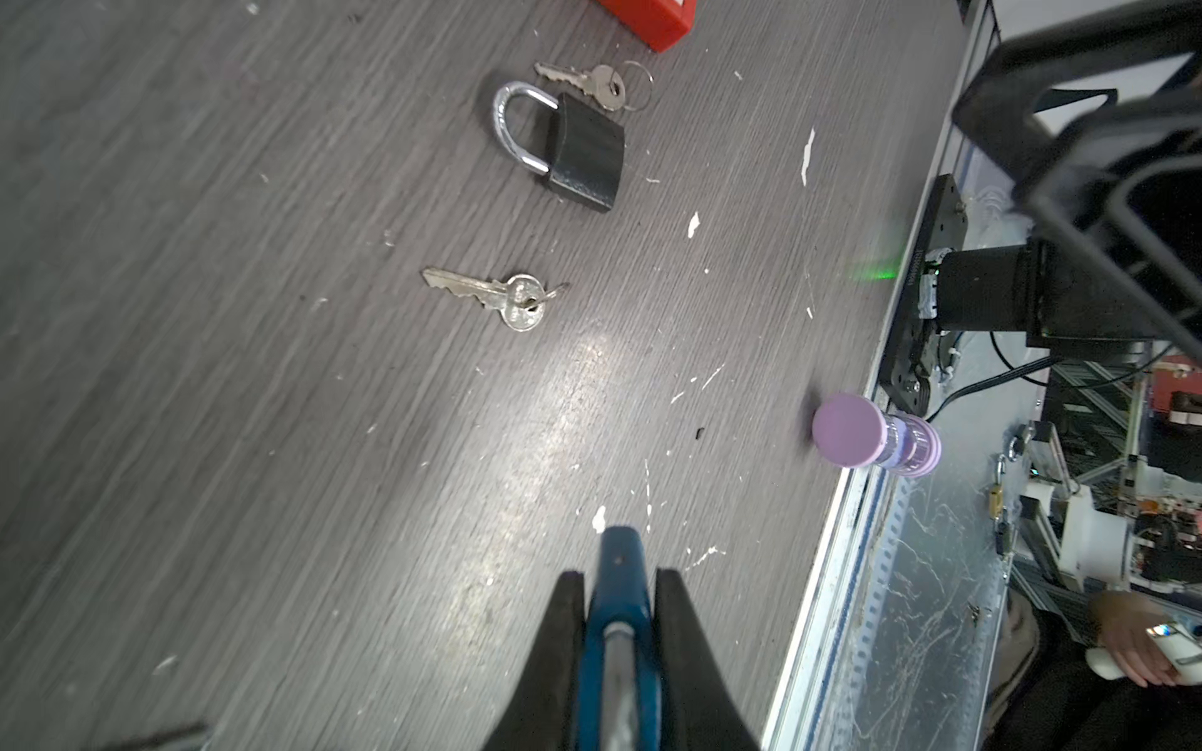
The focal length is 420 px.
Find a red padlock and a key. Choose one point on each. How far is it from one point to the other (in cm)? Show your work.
Red padlock: at (673, 24), depth ≈ 17.0 cm
Key: at (519, 298), depth ≈ 15.3 cm
Gap across the image ≈ 12.1 cm
Depth gap = 17.0 - 15.3 = 1.7 cm
Total distance = √(gap across the image² + depth gap²) = √(12.1² + 1.7²) = 12.2 cm
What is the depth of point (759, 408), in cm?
24.7
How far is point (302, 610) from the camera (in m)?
0.122
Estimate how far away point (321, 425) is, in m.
0.122
